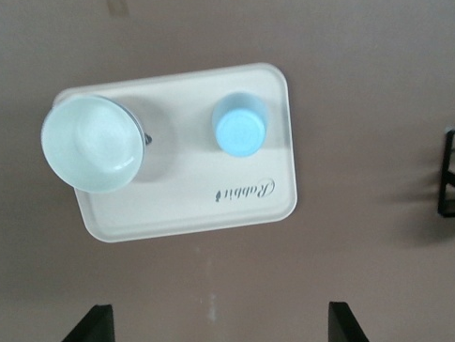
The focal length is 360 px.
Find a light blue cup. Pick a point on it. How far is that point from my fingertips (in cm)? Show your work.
Where the fingertips would meet: pixel (223, 309), depth ≈ 16.4 cm
Light blue cup: pixel (239, 116), depth ≈ 39.9 cm
Ahead = object depth - fingertip depth = 39.9 - 16.4 = 23.5 cm
Right of the fingertips ≈ 0.3 cm
Down from the fingertips ≈ -12.3 cm
Straight-line distance = sqrt(ahead^2 + right^2 + down^2) = sqrt(23.5^2 + 0.3^2 + (-12.3)^2) = 26.5 cm
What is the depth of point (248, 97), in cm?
46.4
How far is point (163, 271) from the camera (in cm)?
56.2
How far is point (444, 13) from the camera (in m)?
0.463
